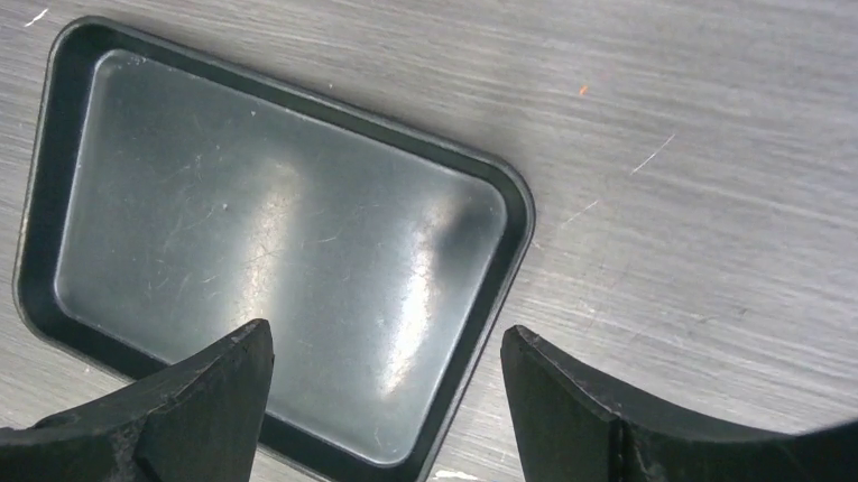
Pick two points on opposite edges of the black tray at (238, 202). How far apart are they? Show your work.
Physical size ~ 34.5 cm
Edges: (33, 157), (479, 351)
Size in the image = sqrt((479 - 33)**2 + (351 - 157)**2) = 486 px
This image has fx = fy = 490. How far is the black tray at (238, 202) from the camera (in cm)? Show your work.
Depth = focal length * physical size / size in the image = 490 * 34.5 / 486 = 34.8 cm
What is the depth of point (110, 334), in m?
0.383
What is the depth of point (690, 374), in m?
0.290
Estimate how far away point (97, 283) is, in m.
0.379
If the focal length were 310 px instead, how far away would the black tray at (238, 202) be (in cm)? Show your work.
Depth = focal length * physical size / size in the image = 310 * 34.5 / 486 = 22.0 cm
